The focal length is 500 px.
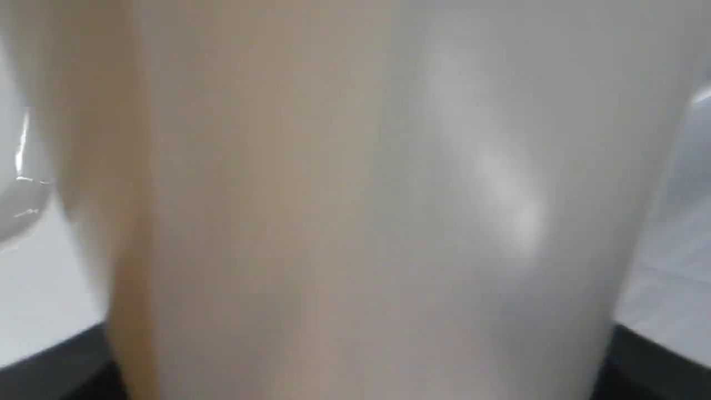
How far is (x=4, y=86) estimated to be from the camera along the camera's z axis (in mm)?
229

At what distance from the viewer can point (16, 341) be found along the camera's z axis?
11.46 inches

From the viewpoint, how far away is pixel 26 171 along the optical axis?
0.256 metres

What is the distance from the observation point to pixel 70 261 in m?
0.308

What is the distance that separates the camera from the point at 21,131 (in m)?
0.246
